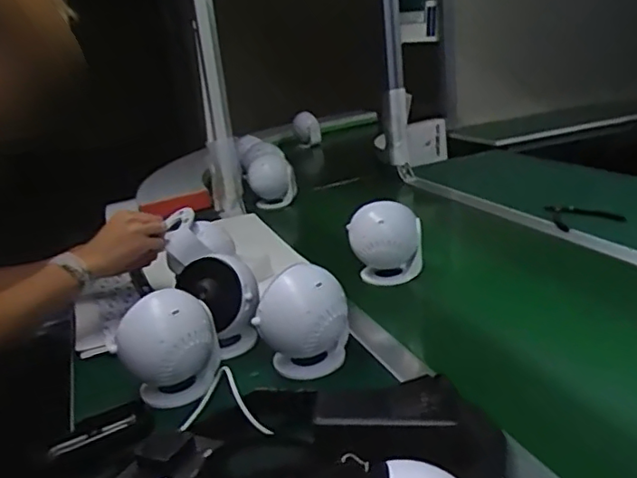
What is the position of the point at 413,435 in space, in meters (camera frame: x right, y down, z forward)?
(0.082, 0.169, 0.514)

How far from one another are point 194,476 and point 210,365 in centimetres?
20.0

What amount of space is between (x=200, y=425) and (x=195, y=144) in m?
1.84

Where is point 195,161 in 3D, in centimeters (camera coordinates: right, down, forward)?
(-37.6, -23.7, 183.9)

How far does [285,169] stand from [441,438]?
3.341 feet

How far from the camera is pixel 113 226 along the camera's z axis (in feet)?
2.91

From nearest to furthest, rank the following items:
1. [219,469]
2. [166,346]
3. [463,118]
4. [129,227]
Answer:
[219,469], [166,346], [129,227], [463,118]

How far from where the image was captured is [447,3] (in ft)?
7.12

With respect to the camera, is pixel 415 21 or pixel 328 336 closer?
pixel 328 336

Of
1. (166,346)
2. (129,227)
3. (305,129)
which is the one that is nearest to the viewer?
(166,346)

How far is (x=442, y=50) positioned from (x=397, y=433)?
6.691 feet

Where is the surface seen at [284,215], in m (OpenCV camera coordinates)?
(-0.083, -0.058, 1.460)

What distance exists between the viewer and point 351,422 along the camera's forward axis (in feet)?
1.74

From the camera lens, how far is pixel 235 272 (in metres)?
0.75

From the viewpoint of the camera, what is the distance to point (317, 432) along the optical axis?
0.54 meters

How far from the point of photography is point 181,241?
89.9 cm

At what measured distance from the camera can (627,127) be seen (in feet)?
6.89

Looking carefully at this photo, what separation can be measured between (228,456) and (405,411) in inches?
6.43

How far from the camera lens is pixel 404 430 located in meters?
0.52

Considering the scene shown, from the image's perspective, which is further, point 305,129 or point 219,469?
point 305,129

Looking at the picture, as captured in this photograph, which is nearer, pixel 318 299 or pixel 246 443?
pixel 246 443

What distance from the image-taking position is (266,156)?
4.828 feet

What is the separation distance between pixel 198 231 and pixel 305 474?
20.04 inches
